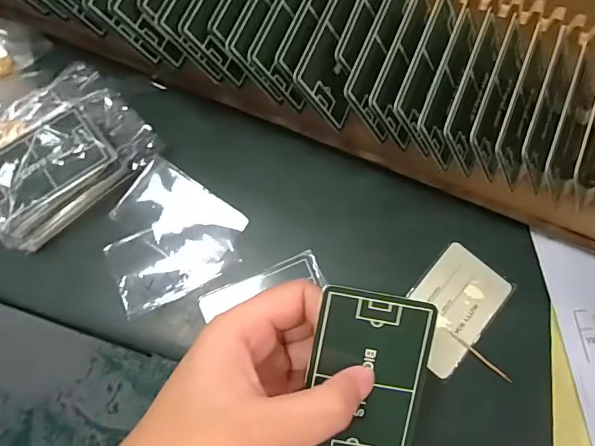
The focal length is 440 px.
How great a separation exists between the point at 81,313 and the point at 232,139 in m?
0.169

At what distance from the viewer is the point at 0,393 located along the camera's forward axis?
1.071 meters

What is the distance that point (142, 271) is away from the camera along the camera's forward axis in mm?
329

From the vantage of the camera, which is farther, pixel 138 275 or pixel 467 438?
pixel 138 275

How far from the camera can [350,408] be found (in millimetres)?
178

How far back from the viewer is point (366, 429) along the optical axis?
20.2cm

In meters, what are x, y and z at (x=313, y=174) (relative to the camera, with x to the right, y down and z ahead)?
(0.013, -0.038, 0.341)

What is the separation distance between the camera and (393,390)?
20.0cm

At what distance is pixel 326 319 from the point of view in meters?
0.198

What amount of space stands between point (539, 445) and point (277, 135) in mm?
291

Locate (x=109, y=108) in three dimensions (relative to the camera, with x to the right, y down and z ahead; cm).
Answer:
(-14.2, -8.7, 34.5)

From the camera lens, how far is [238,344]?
19.5 centimetres

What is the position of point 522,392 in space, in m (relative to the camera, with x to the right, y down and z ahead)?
(0.156, 0.117, 0.290)

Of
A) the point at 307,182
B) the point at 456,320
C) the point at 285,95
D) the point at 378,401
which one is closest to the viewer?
the point at 378,401

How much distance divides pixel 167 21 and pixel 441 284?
0.243 meters

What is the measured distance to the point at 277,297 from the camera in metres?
0.206

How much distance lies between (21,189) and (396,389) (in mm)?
279

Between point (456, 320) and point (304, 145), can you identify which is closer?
point (456, 320)

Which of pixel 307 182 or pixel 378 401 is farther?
pixel 307 182

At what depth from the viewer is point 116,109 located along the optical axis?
1.139ft

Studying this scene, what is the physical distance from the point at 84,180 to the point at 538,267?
33.6cm

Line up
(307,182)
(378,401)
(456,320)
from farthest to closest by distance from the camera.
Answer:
1. (307,182)
2. (456,320)
3. (378,401)
